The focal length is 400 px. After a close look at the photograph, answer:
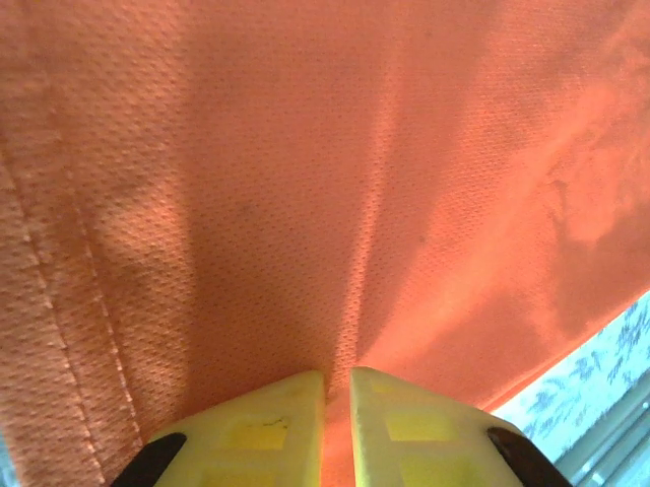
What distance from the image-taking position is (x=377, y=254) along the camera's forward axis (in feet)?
0.302

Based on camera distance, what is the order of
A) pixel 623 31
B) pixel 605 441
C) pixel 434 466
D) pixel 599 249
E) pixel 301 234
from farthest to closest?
1. pixel 605 441
2. pixel 599 249
3. pixel 623 31
4. pixel 301 234
5. pixel 434 466

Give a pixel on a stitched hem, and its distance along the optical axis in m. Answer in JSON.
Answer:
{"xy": [61, 304], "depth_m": 0.060}

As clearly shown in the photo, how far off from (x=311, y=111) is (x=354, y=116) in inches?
0.40

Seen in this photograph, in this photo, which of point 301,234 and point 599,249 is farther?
point 599,249

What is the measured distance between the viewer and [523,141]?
11.2 centimetres

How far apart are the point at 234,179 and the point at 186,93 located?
0.016m

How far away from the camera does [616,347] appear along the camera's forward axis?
208 mm

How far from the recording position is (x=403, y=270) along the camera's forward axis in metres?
0.098

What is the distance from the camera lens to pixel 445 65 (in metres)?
0.090

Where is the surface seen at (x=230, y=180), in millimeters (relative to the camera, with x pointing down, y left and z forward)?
(-11, 17, 70)

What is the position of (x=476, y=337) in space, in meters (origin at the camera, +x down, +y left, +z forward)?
(0.029, -0.047, 0.124)

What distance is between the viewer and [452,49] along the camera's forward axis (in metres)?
0.090

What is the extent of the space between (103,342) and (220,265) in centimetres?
2.3

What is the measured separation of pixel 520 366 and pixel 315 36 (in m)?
0.131

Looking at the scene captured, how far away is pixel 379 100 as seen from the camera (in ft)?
0.271

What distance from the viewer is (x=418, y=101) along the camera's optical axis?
0.089m

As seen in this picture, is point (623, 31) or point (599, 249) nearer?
point (623, 31)
